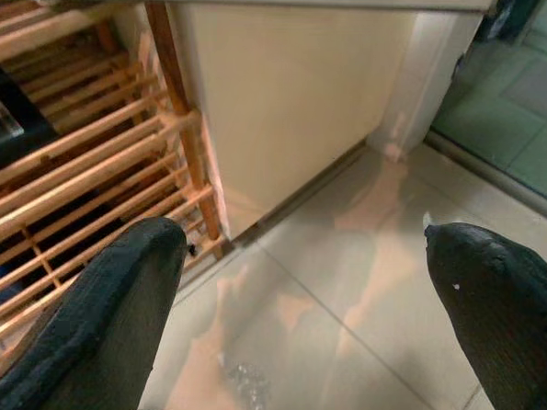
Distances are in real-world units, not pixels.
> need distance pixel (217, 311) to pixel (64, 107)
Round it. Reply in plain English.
The real-world distance between pixel (217, 311) and pixel (64, 107) is approximately 51 centimetres.
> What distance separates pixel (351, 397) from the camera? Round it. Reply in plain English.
The range from the camera to pixel (351, 397) is 75 centimetres.
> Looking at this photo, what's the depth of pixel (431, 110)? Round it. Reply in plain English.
The distance from the camera to pixel (431, 110) is 95 centimetres.
